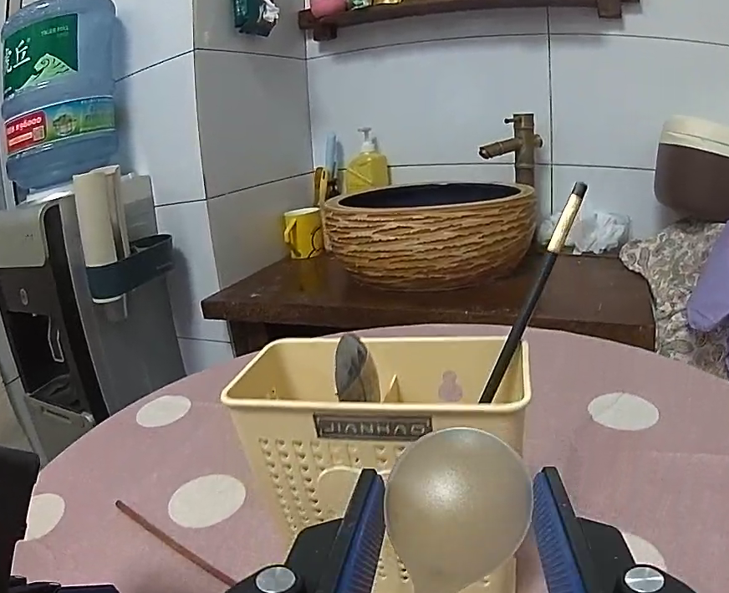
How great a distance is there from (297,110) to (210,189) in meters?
0.36

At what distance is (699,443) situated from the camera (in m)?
0.36

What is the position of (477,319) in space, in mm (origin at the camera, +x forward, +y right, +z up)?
(730, 163, -33)

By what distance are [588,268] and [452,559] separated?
88.4cm

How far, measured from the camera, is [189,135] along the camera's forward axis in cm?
94.5

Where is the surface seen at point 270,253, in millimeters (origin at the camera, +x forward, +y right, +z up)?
(1166, -217, 101)

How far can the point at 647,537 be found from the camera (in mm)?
283

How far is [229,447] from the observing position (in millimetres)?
474

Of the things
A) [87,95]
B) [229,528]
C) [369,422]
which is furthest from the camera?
[87,95]

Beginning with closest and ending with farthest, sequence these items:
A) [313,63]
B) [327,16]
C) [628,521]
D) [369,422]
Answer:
1. [369,422]
2. [628,521]
3. [327,16]
4. [313,63]

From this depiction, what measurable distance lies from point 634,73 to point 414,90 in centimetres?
49.7

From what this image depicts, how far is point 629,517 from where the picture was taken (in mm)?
306

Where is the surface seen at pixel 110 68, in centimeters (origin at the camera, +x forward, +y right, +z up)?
(92.4, -55.7, 48.9)

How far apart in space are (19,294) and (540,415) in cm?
100.6

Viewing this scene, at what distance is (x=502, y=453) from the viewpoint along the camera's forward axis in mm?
119

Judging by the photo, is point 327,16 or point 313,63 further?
point 313,63

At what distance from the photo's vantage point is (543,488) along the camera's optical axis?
0.11 metres

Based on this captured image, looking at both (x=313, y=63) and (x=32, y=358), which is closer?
(x=32, y=358)

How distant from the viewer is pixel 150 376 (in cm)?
105.3

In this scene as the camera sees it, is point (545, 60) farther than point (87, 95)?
Yes

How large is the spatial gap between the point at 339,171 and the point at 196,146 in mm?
407

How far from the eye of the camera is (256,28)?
974mm

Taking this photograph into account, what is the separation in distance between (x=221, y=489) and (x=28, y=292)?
0.75 metres
